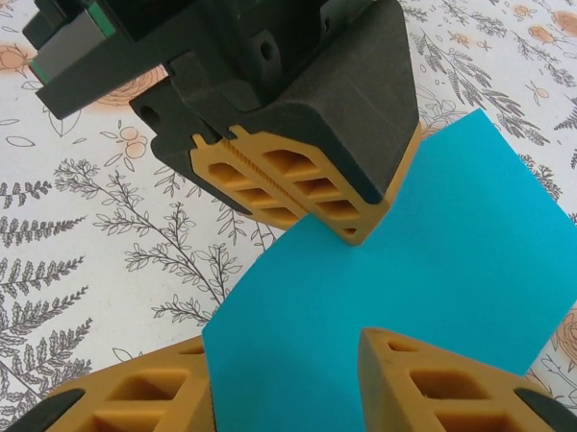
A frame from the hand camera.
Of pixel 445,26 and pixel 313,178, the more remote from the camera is pixel 445,26.
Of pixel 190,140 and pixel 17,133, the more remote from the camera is pixel 17,133.
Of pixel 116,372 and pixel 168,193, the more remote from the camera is pixel 168,193.
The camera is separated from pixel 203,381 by 68 mm.
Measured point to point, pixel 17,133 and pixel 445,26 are 268 mm apart.
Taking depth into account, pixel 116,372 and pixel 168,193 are 108 mm apart.
